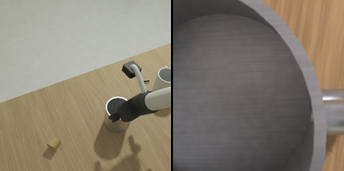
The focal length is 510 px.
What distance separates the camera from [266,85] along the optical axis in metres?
0.22

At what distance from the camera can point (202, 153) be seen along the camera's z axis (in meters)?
0.23

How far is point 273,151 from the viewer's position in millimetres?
225

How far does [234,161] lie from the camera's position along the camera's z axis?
22.6cm
